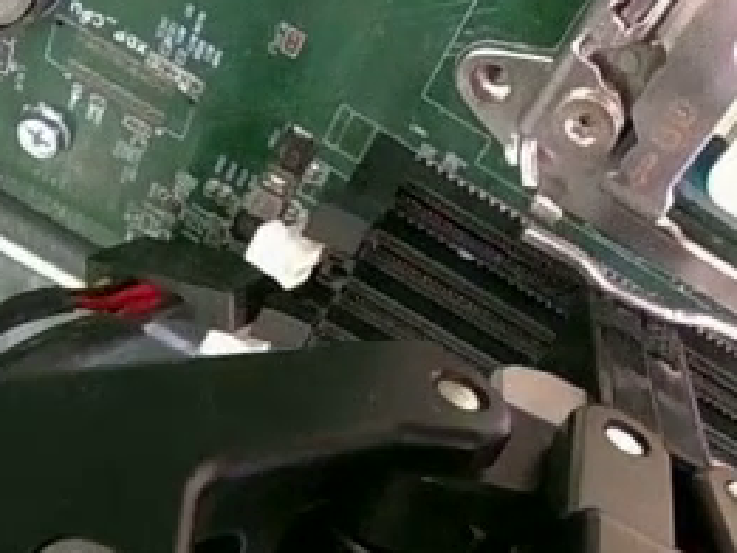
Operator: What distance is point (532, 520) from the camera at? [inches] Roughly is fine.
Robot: Approximately 4 in.
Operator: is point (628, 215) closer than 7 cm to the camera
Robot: Nope
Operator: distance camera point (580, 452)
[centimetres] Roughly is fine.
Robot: 11 cm from the camera.
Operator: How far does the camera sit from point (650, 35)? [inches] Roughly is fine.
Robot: The camera is 5 in from point (650, 35).
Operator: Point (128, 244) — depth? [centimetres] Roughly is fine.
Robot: It's about 17 cm away.
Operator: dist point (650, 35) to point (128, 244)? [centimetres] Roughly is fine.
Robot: That's roughly 8 cm.
